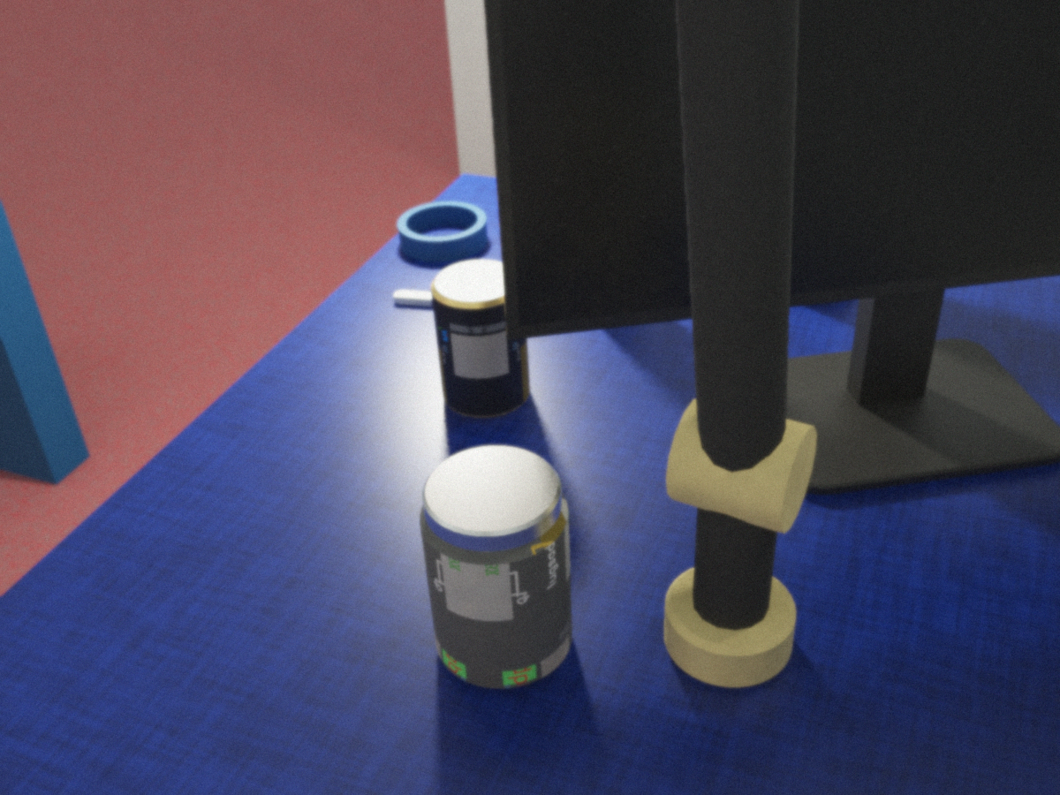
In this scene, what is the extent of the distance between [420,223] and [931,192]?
0.580 meters

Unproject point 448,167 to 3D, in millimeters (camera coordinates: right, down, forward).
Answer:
(-221, -621, 2961)

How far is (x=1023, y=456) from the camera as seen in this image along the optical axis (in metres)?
0.809

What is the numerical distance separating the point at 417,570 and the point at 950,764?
1.160 ft

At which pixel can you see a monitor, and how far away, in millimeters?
(873, 210), 761 millimeters

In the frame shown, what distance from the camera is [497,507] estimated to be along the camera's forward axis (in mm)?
609

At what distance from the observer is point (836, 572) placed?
73.3 centimetres

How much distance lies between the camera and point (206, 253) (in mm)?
2606

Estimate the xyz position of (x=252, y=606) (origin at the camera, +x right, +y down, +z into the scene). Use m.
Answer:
(-0.185, 0.139, 0.733)

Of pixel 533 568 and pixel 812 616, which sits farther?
pixel 812 616

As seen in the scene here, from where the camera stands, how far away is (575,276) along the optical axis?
2.478ft

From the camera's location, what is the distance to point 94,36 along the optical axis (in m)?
4.136

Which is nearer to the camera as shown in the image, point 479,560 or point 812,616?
point 479,560

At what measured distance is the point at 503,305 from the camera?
838mm

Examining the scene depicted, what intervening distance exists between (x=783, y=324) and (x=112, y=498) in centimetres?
55.1

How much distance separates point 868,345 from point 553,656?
1.181 ft

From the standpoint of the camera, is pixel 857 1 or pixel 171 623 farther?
pixel 171 623

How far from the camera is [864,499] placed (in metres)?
0.793

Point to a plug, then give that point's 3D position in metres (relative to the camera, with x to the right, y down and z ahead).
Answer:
(412, 298), at (-0.112, -0.095, 1.048)
